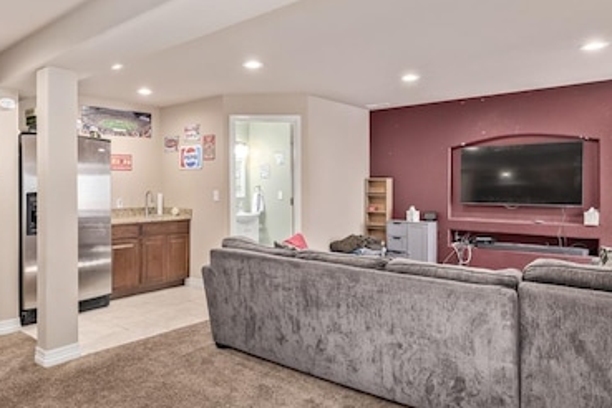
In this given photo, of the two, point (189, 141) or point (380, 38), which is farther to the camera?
point (189, 141)

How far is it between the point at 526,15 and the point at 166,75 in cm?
311

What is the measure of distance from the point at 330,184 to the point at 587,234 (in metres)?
2.99

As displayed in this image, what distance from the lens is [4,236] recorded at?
383cm

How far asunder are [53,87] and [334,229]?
13.3ft

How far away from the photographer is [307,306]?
3005mm

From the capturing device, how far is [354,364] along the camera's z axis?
9.42 feet

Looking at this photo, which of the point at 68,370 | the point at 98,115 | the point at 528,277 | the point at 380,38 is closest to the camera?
the point at 528,277

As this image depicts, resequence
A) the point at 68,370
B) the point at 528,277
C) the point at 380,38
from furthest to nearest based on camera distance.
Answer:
the point at 380,38 → the point at 68,370 → the point at 528,277

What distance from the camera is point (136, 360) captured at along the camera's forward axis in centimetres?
327

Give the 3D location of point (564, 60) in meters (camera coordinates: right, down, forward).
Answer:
(2.34, -1.34, 4.62)

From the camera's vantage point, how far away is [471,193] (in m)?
6.54

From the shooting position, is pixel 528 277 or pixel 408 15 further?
pixel 408 15

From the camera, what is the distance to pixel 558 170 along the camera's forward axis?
5979 millimetres

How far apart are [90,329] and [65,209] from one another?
1311mm

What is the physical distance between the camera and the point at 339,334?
2.90 m

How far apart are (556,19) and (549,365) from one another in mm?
2371

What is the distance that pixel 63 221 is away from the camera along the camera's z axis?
10.6 feet

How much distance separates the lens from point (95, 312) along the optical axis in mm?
4511

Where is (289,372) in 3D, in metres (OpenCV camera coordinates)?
(-0.14, 1.14, 3.18)

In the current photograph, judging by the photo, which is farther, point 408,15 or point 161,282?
point 161,282

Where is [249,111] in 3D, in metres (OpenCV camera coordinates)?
(-0.73, -1.14, 5.63)

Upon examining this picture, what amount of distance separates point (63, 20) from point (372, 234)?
533 cm
